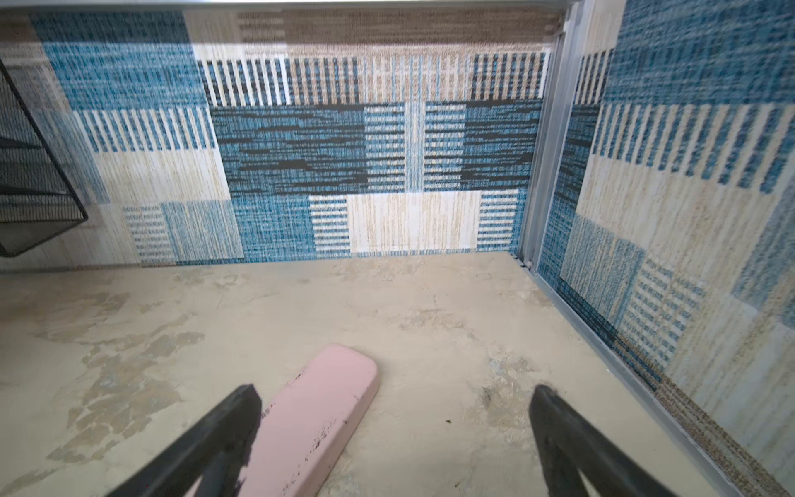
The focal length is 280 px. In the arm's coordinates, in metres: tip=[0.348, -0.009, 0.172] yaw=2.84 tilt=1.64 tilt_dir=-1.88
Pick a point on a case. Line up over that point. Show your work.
Case: pixel (318, 422)
Spot straight below the gripper: below the image
Offset right in the image ~ -0.067 m
Offset up in the image ~ 0.090 m
Image right, in the arm's axes = (cos(yaw), sin(yaw)) = (cos(2.84), sin(2.84)) = (-0.955, 0.297)
Image up, in the arm's axes = (-sin(yaw), cos(yaw)) = (-0.297, -0.955)
Move = offset right * image right + offset up * image up = -0.067 * (-0.955, 0.297) + 0.090 * (-0.297, -0.955) = (0.037, -0.106) m
New position = tip + move = (0.348, -0.009) + (0.037, -0.106) = (0.385, -0.115) m
Length of the move = sqrt(0.037**2 + (-0.106)**2) = 0.112 m
Already lined up (within 0.02 m)? 0.112 >= 0.02, so no
